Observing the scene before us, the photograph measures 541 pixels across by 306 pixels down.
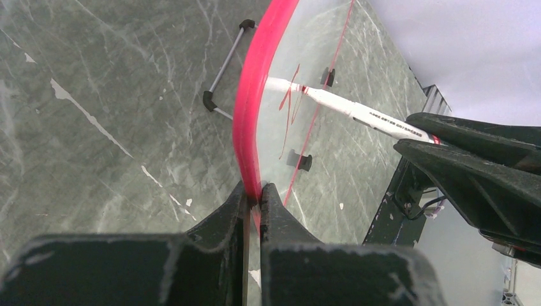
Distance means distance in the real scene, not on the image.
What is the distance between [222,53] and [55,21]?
17.7 cm

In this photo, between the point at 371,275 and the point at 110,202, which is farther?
the point at 110,202

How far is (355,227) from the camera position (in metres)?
0.446

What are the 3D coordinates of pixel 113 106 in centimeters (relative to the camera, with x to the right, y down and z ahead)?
(-16.0, -5.0, 27.9)

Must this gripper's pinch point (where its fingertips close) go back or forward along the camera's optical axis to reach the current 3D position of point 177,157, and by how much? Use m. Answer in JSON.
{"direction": "forward", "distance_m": 0.157}

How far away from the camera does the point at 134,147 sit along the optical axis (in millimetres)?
283

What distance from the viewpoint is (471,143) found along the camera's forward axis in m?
0.139

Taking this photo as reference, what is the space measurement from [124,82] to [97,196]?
0.393 ft

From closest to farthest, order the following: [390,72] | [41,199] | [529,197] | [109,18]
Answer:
[529,197], [41,199], [109,18], [390,72]

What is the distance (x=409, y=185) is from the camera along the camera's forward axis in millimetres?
538

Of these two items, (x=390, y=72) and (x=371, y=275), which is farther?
(x=390, y=72)

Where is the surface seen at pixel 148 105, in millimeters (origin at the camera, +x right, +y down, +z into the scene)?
(-132, -54, 299)

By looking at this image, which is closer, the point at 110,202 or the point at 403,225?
the point at 110,202

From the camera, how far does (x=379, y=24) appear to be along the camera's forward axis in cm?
61.8

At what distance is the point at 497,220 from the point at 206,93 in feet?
0.982

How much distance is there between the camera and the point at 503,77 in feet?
2.029

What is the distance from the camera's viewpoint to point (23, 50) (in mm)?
246

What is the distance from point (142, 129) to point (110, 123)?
0.030m

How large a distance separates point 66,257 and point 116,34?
1.076 ft

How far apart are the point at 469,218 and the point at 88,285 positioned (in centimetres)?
19.7

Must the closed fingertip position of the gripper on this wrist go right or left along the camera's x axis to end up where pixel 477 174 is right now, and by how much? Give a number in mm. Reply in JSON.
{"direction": "right", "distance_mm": 108}

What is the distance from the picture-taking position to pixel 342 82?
501 millimetres

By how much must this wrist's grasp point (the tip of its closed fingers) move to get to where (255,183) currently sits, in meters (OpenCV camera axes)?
(0.000, -0.006, -0.040)

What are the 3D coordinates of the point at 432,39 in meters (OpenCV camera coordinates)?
(0.386, -0.274, 0.644)

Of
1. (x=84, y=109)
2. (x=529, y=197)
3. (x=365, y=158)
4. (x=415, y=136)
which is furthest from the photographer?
(x=365, y=158)

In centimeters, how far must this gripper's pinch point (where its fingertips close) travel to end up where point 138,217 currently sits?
18.3

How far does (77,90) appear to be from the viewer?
264mm
